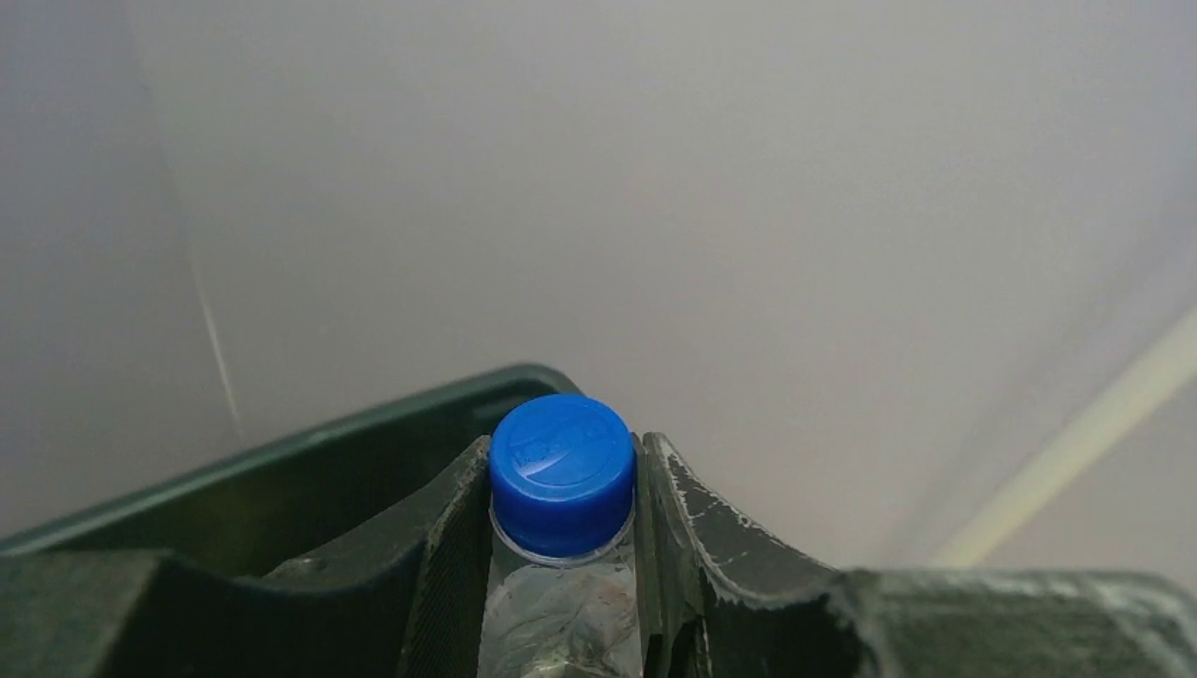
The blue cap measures 28 millimetres across.
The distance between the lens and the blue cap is 119 millimetres.
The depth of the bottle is 138 millimetres.
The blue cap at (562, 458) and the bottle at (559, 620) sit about 45 millimetres from each other.
